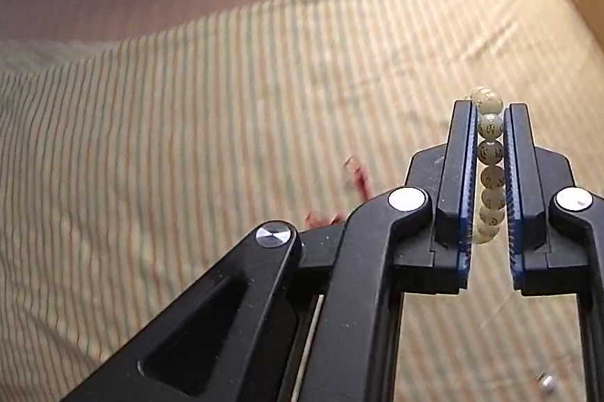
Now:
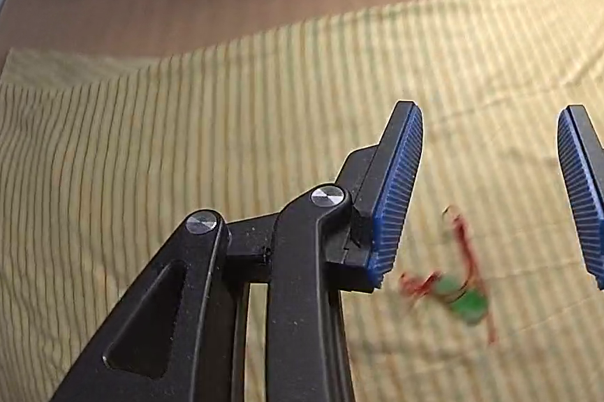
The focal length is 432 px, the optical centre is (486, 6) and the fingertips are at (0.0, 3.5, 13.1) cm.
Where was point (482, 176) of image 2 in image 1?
[383, 135]
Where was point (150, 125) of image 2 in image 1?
[111, 98]
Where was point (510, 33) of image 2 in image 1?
[418, 13]
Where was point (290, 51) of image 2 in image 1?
[227, 32]
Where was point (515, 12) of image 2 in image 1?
out of view
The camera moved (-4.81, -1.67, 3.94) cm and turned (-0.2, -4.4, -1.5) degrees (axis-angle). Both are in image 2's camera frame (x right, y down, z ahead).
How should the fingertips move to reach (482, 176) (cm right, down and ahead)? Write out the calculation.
Same point in image 1: (383, 135)
Lens distortion: too large to triangulate
Depth by eye ≈ 24.5 cm
Right of the camera ≈ -0.3 cm
Down from the camera ≈ 10.2 cm
Offset = (right, down, depth) − fingertips = (-0.3, 10.2, 24.5) − (0.0, 3.5, 13.1) = (-0.3, 6.7, 11.4) cm
Is that point where the fingertips would close? no
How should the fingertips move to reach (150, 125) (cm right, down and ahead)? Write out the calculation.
Same point in image 1: (111, 98)
Lens distortion: too large to triangulate
Depth by eye ≈ 20.9 cm
Right of the camera ≈ -21.8 cm
Down from the camera ≈ 7.8 cm
Offset = (right, down, depth) − fingertips = (-21.8, 7.8, 20.9) − (0.0, 3.5, 13.1) = (-21.8, 4.3, 7.8) cm
Is that point where the fingertips would close? no
